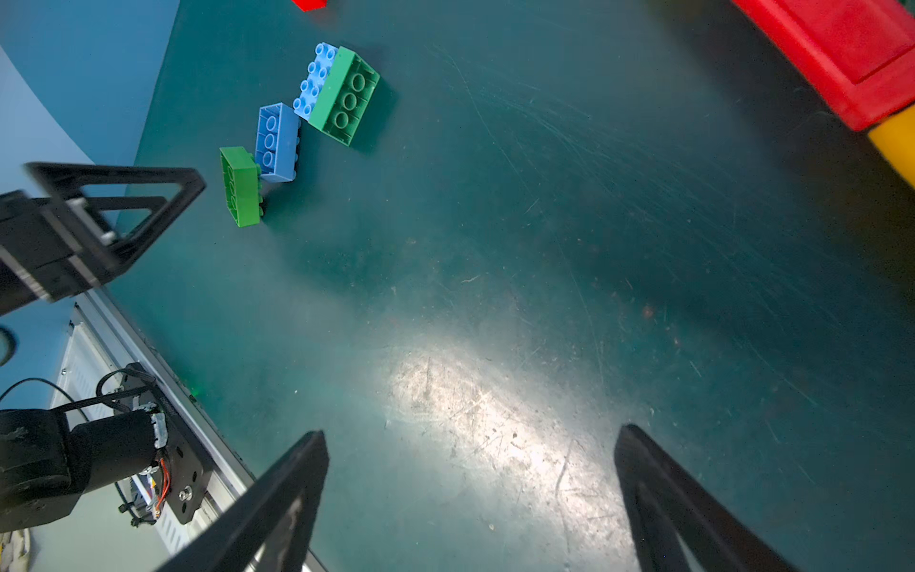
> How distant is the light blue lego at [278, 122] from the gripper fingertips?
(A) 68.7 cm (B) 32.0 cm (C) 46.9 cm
B
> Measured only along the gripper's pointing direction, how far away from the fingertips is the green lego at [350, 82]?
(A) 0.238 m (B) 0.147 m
A
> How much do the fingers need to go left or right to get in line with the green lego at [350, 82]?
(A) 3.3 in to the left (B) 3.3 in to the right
A
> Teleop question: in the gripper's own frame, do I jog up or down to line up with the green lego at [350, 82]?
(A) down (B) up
B
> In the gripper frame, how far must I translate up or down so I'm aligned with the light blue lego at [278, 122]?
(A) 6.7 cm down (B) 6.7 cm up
B
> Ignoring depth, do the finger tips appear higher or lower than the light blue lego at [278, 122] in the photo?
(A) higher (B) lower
B
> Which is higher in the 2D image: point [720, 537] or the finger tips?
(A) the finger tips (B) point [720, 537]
A
